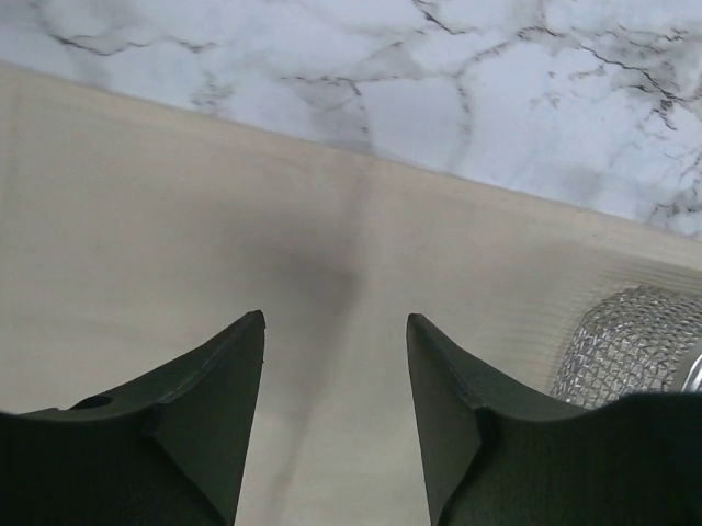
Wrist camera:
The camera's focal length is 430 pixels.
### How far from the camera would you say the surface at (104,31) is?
0.149 m

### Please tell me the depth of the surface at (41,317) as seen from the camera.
0.170 m

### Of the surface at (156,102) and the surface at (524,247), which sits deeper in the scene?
The surface at (524,247)

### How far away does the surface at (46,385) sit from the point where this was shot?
0.177 m

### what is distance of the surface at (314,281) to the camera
0.179 m

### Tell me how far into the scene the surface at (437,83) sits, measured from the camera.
0.166 m

